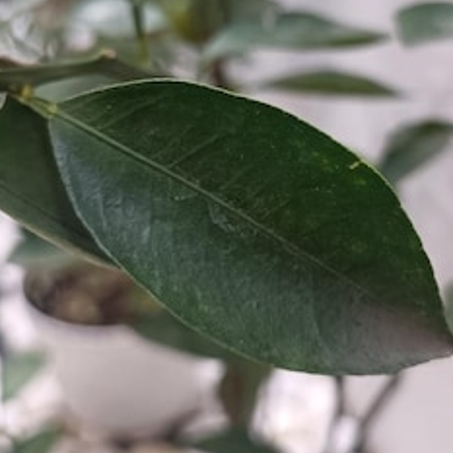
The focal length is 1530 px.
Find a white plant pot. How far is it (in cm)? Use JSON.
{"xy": [123, 376], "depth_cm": 102.1}
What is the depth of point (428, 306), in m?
0.386
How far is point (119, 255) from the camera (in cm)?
39.1
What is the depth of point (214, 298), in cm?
38.7
